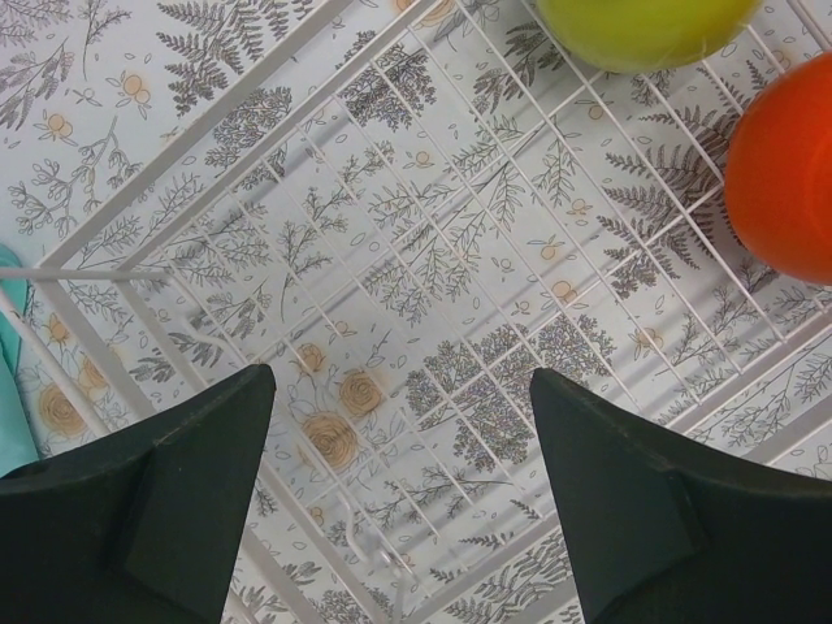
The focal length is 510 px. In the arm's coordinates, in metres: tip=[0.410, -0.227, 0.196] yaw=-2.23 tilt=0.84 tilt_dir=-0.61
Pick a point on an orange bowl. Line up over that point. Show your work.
Orange bowl: pixel (778, 174)
Going straight down, the gripper lands at: (418, 336)
Offset right in the image ≈ 0.161 m
Offset up in the image ≈ 0.079 m
Image right, in the arm's axes = (cos(yaw), sin(yaw)) = (cos(-2.23), sin(-2.23)) = (-0.612, -0.790)
Image up, in the arm's axes = (-sin(yaw), cos(yaw)) = (0.790, -0.612)
Move = offset right × image right + offset up × image up = 0.161 × (-0.612, -0.790) + 0.079 × (0.790, -0.612) = (-0.036, -0.176) m
Target = tip + move = (0.410, -0.227) + (-0.036, -0.176) = (0.374, -0.403) m
Length of the move = √((-0.036)² + (-0.176)²) = 0.180 m
Lined up before moving (within 0.02 m)? 0.180 ≥ 0.02, so no
